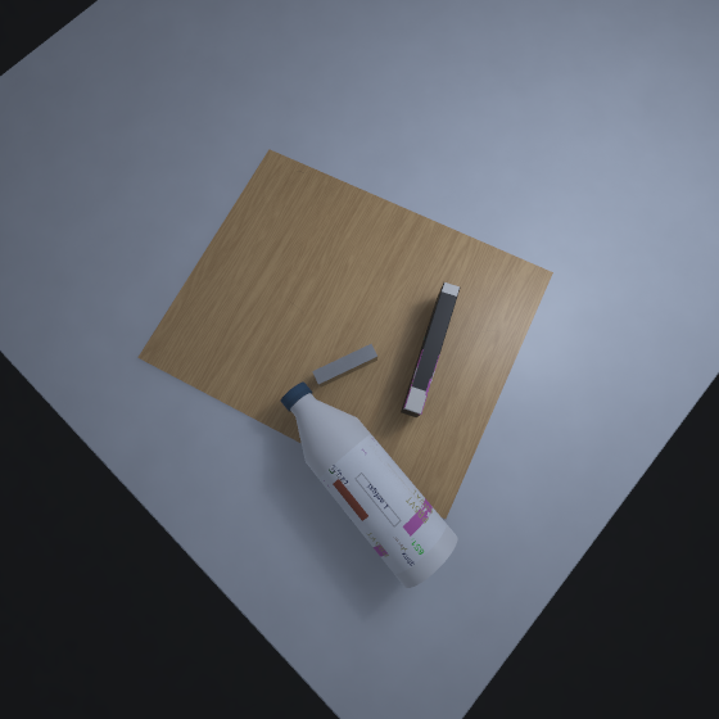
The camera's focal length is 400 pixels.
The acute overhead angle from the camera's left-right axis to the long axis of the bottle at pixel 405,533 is 50 degrees.
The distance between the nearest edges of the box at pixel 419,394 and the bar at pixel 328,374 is 4.1 centimeters.
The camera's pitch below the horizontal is 78 degrees.
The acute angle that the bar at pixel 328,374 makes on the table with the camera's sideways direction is 26 degrees.
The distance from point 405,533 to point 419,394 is 12.4 centimeters.
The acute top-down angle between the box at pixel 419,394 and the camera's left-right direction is 71 degrees.
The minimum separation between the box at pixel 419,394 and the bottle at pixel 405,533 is 3.9 centimeters.
